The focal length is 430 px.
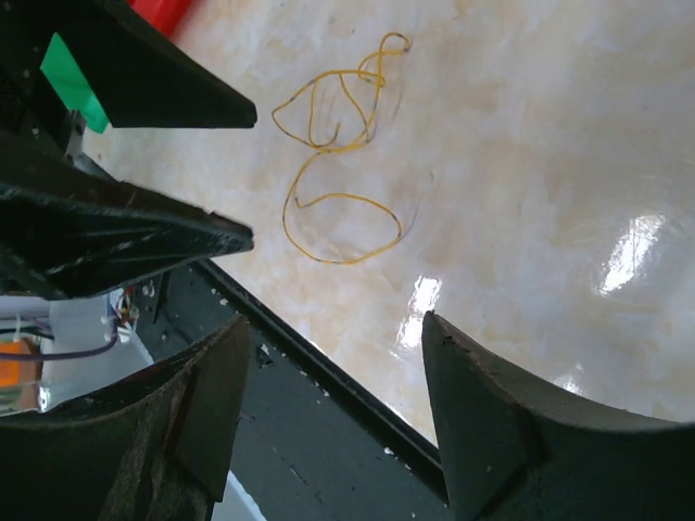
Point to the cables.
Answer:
(317, 144)

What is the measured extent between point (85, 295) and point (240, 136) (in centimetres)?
20.1

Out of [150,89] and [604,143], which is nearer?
[604,143]

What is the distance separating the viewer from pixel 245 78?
0.33 m

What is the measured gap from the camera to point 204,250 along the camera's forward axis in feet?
0.60

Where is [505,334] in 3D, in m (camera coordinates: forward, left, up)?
(0.191, -0.071, -0.032)

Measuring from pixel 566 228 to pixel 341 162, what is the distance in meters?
0.14

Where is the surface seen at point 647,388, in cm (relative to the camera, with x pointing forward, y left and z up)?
(15.4, -11.0, -4.5)

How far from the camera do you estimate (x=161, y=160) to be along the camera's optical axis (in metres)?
0.44

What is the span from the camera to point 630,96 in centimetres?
15.8

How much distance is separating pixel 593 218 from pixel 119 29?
0.21m

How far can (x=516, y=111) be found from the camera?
0.615 ft

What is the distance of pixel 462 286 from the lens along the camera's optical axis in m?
0.20

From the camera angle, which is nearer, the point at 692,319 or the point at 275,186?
the point at 692,319

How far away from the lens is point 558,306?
17.5cm

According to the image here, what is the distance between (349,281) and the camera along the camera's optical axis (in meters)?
0.26

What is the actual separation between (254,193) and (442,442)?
25.0 cm

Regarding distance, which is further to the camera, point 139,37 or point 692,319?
point 139,37
